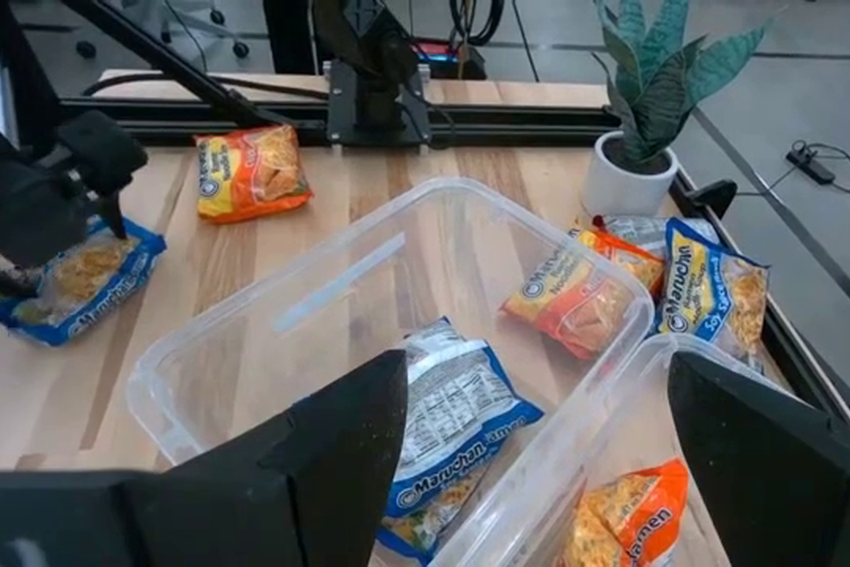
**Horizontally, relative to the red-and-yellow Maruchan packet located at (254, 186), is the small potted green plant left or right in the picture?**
right

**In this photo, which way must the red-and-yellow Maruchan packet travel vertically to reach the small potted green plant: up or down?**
up

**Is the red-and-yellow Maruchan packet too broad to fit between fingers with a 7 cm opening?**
yep

